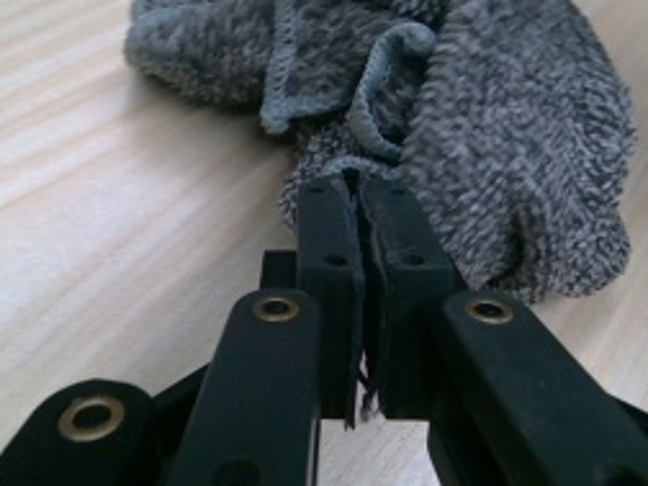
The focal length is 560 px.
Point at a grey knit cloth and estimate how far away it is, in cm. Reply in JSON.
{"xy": [366, 11], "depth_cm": 11.1}
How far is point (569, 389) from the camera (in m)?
0.06
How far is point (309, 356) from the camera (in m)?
0.06
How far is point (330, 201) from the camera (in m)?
0.09
